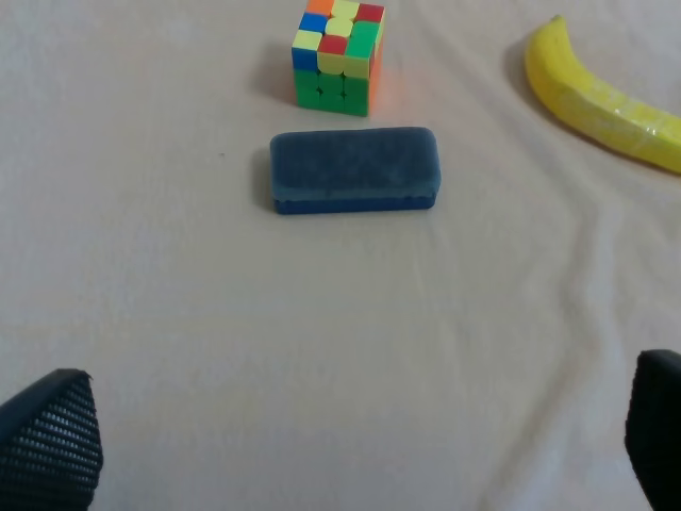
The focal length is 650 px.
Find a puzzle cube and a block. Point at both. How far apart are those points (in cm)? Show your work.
Puzzle cube: pixel (336, 52), depth ≈ 44.8 cm
Block: pixel (313, 21), depth ≈ 46.2 cm
Offset in the image plane ≈ 3.1 cm
Depth offset = 46.2 − 44.8 = 1.4 cm
Straight-line distance = √(offset in the image plane² + depth offset²) = √(3.1² + 1.4²) = 3.4 cm
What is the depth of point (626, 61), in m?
0.529
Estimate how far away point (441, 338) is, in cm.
39.5
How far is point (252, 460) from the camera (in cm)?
35.6
